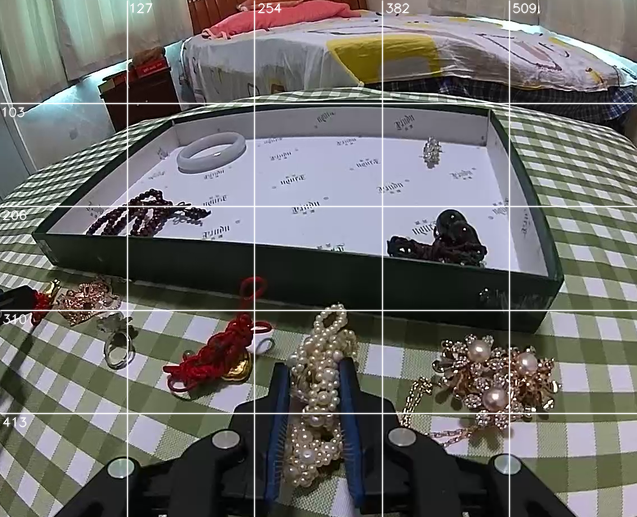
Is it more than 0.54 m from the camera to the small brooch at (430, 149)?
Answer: no
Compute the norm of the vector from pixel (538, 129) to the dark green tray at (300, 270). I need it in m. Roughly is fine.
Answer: 0.33 m
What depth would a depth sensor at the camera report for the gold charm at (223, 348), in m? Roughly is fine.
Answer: 0.13 m
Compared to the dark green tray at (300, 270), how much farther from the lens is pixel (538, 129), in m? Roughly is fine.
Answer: 0.16 m
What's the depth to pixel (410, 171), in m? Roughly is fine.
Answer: 0.25 m
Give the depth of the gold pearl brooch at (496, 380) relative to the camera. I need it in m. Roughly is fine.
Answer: 0.11 m
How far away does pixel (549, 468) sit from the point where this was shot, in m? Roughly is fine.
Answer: 0.09 m
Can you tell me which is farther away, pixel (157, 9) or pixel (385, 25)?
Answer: pixel (157, 9)
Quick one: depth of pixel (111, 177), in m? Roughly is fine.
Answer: 0.28 m
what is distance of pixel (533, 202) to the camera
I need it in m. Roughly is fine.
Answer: 0.15 m
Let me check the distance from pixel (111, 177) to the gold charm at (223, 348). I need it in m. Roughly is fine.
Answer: 0.24 m
